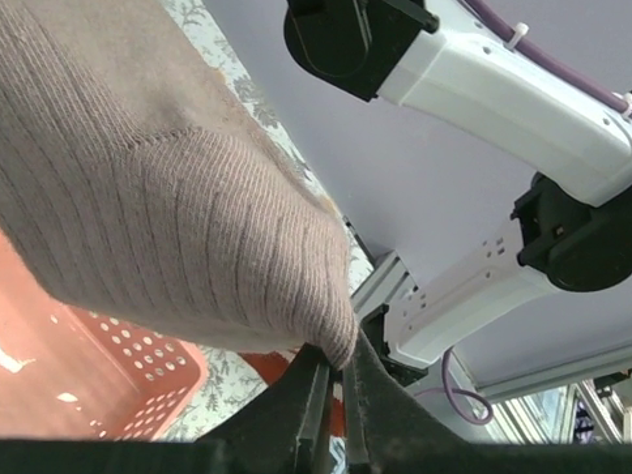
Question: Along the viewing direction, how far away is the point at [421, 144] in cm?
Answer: 84.6 cm

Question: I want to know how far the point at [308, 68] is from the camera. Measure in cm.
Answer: 30.6 cm

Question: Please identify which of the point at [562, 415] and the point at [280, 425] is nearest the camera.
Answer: The point at [280, 425]

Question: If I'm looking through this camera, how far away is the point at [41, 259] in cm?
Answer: 13.8 cm

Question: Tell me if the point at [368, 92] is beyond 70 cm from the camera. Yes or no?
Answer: No

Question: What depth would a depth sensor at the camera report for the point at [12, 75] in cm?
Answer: 12.9 cm

